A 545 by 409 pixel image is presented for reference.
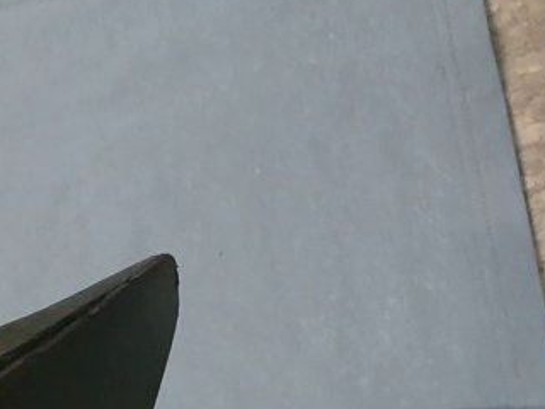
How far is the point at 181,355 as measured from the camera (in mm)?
340

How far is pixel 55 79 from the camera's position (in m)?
0.361

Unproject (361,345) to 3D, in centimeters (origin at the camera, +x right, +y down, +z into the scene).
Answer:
(4.0, 6.3, 29.9)

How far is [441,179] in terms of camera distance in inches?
10.98

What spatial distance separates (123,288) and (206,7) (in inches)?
8.71

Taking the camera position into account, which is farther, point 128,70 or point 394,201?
point 128,70

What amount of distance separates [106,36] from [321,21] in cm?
11.3

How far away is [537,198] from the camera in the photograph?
0.262 meters

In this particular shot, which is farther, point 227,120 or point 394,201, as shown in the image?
point 227,120

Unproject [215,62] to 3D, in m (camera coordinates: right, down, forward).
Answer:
(-0.026, -0.067, 0.321)

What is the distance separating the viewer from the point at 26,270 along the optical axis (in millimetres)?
376

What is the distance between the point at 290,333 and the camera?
12.36 inches

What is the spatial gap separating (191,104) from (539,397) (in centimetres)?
20.6

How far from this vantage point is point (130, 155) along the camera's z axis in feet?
1.131

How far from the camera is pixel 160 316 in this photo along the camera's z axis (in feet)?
0.478

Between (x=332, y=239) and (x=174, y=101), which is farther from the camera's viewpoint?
(x=174, y=101)

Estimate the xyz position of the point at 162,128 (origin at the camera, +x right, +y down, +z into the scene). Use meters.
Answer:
(-0.051, -0.037, 0.336)

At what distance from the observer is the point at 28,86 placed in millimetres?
368

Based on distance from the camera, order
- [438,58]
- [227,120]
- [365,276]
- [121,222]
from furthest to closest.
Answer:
[121,222] > [227,120] > [365,276] > [438,58]

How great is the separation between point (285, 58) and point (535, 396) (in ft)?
0.602

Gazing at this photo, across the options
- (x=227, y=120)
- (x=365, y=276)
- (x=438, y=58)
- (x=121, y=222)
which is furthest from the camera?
(x=121, y=222)

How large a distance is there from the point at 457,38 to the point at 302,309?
0.456 ft

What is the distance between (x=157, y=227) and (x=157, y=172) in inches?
1.04
